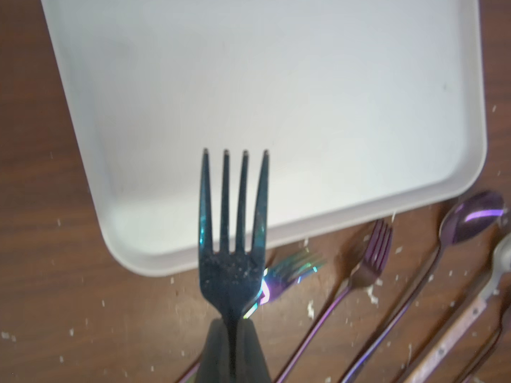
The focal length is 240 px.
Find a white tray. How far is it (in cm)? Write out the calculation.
Pixel: (295, 67)
Endpoints: (71, 117), (484, 94)
Span in the image = sqrt((484 - 71)^2 + (117 - 94)^2) = 414 px
Real span ≈ 34.3 cm
Distance from the camera = focal length * real span / span in the image = 240 * 34.3 / 414 = 19.9 cm
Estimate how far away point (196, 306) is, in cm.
19.1
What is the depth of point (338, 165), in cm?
20.3
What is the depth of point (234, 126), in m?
0.186
